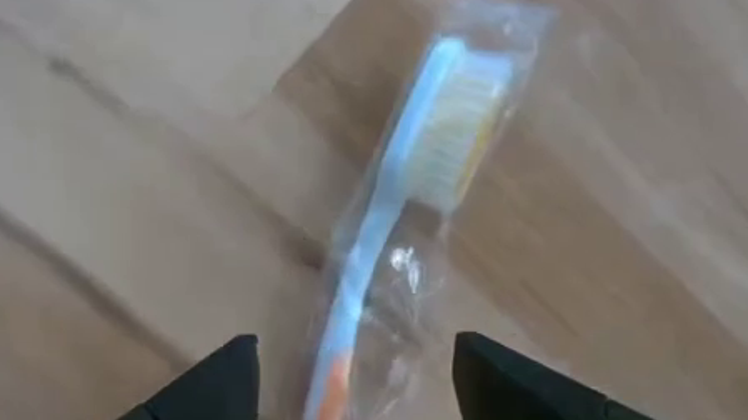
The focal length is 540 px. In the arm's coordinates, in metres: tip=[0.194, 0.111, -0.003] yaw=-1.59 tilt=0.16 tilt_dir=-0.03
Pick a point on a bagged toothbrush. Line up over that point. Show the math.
Bagged toothbrush: at (375, 344)
Where the gripper would land: (362, 337)
Offset right in the picture ≈ 0.003 m
Offset up in the picture ≈ -0.002 m
Picture right, in the arm's axes = (cos(yaw), sin(yaw)) = (cos(-1.59), sin(-1.59)) = (-0.019, -1.000)
Picture up, in the arm's axes = (-sin(yaw), cos(yaw)) = (1.000, -0.019)
Move = offset right · picture right + offset up · picture up = 0.003 · (-0.019, -1.000) + (-0.002) · (1.000, -0.019) = (-0.002, -0.003) m
New position = tip + move = (0.194, 0.111) + (-0.002, -0.003) = (0.192, 0.108) m
Distance to move = √((-0.002)² + (-0.003)²) = 0.004 m
Lined up before the move (within 0.02 m)? 0.004 < 0.02, so yes
